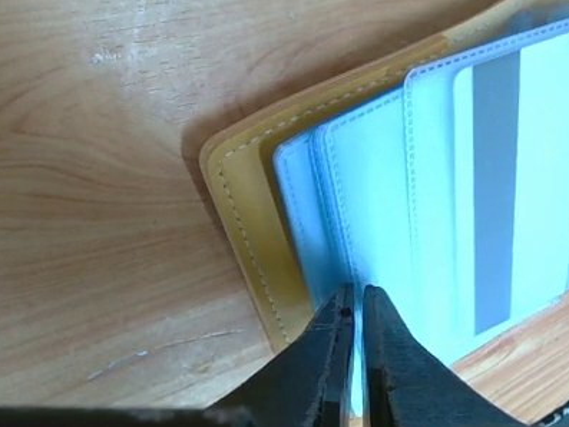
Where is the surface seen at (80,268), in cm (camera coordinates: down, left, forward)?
(1.0, 3.8, 12.2)

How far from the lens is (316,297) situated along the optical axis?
14.5cm

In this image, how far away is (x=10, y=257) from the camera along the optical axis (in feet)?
0.375

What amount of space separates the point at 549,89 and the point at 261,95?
7.0 centimetres

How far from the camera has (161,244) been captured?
127mm

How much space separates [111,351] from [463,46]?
0.334 feet

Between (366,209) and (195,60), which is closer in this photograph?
(195,60)

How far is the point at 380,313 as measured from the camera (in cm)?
12.1

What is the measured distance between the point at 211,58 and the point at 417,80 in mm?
43

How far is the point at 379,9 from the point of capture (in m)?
0.129

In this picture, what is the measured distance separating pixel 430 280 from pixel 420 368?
0.069 m

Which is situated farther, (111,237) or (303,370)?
(111,237)

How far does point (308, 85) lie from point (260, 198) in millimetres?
25

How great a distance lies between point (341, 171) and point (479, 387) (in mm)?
124

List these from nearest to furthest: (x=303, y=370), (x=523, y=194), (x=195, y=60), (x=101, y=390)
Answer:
1. (x=303, y=370)
2. (x=195, y=60)
3. (x=101, y=390)
4. (x=523, y=194)

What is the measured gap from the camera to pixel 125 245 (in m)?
0.124

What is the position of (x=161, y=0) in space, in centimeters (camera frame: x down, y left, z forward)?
(-3.6, 2.0, 10.8)

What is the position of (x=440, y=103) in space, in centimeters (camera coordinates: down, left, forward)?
(-2.4, -3.4, 13.3)

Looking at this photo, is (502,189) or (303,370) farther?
(502,189)

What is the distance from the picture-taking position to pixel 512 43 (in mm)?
134

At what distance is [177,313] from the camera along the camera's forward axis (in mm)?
136

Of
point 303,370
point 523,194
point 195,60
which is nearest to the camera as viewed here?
point 303,370

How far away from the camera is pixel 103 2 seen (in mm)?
104
